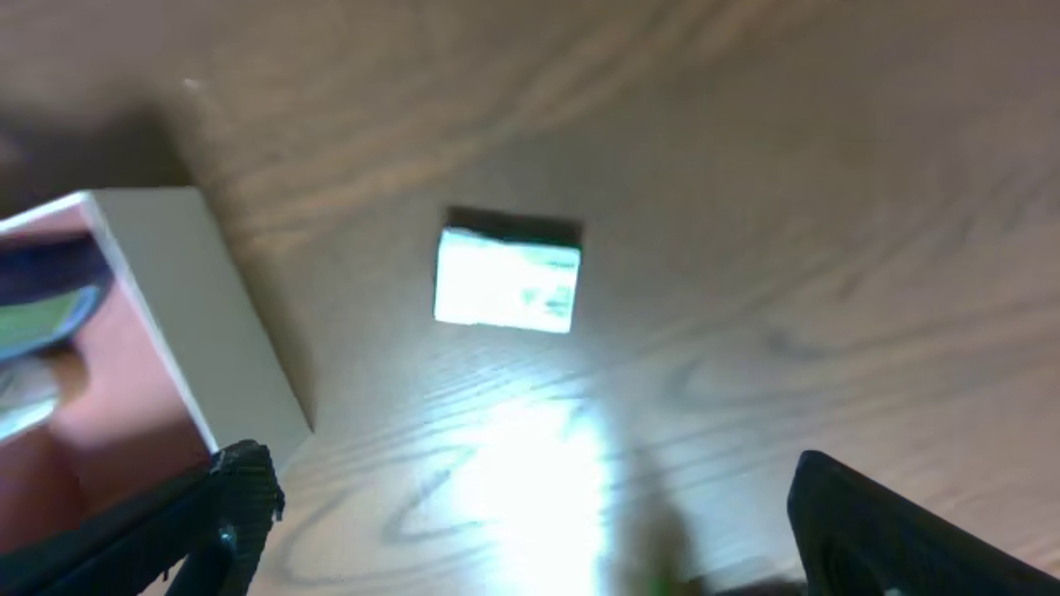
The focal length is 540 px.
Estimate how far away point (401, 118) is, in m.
0.334
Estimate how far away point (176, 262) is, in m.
0.304
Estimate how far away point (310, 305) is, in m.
0.363
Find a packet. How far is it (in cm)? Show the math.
Pixel: (505, 283)
Edges: (436, 262), (578, 279)
Size in the image = √((578 − 436)² + (279 − 262)²) = 143 px
Physical size ≈ 8.6 cm
Distance = focal length × physical size ÷ size in the image = 540 × 8.6 ÷ 143 = 32.5 cm
